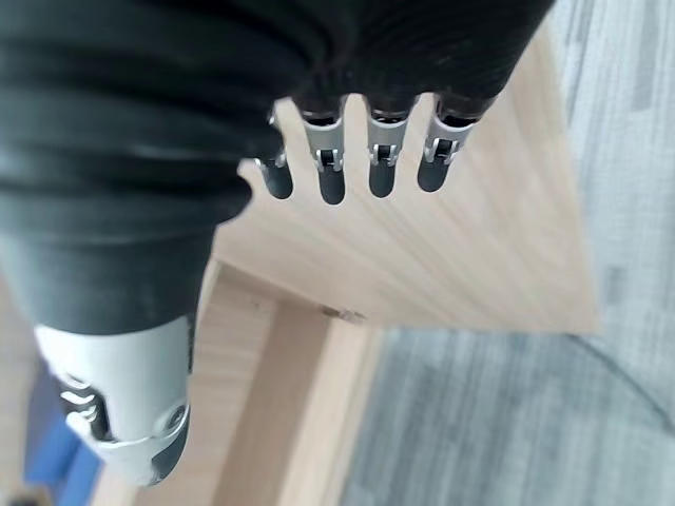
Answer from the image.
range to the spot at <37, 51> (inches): 1.4
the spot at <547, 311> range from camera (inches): 17.0
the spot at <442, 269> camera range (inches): 14.0
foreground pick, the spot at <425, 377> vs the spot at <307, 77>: spot at <307, 77>
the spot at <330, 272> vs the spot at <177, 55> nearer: spot at <177, 55>
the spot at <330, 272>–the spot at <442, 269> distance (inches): 5.8
